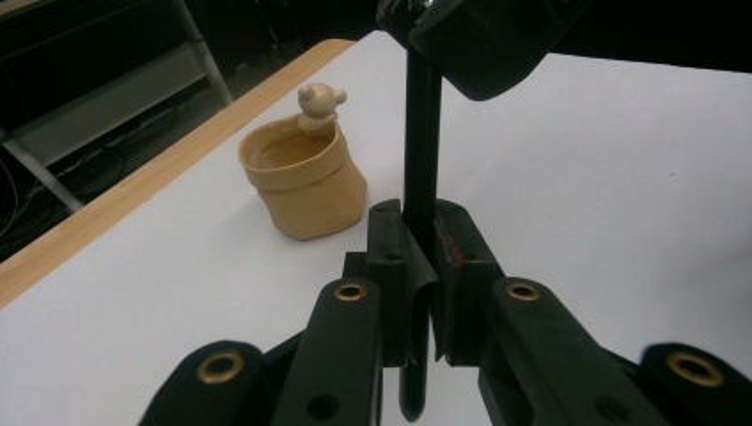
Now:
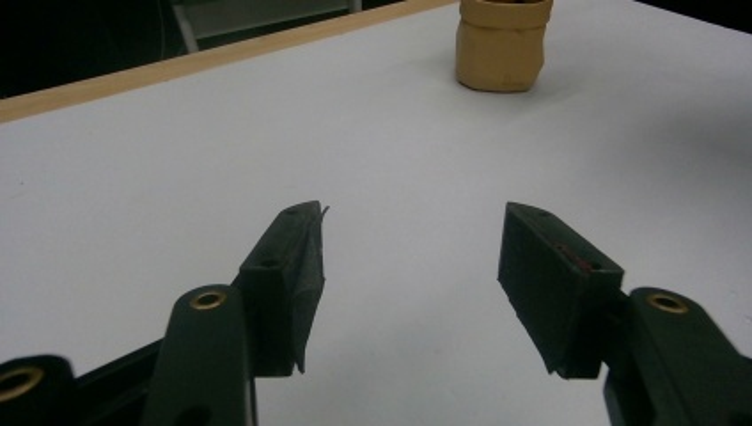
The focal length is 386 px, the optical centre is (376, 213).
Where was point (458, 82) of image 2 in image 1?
[286, 236]
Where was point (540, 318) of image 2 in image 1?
on the gripper
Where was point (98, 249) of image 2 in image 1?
out of view
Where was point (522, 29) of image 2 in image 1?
[319, 180]
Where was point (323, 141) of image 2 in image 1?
[134, 403]
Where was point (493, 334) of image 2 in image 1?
out of view
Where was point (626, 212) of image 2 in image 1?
hidden
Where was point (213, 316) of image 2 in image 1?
on the gripper
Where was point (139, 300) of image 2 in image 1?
out of view
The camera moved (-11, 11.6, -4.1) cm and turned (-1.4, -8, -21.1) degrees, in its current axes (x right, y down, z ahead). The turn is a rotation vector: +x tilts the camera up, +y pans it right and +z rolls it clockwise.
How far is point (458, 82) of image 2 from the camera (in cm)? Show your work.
Same point in image 1: (286, 236)
Lens distortion: small
With the camera's turn undone = (286, 236) rotated by (1.4, 8, 21.1) degrees = (340, 203)
Parallax in y = 203 - 82 = 121 px
Pixels from centre = 203 - 213 = -10 px
Depth = (focal length × move down - pixels from centre × move ahead) / parallax = (386 × 11.6 - (-10) × (-4.1)) / 121 = (4477.6 - 41) / 121 = 4436.6 / 121 = 36.7 cm
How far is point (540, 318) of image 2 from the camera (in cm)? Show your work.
Same point in image 1: it moves with the camera, so can't triangulate
Depth by eye ≈ 8.4 cm
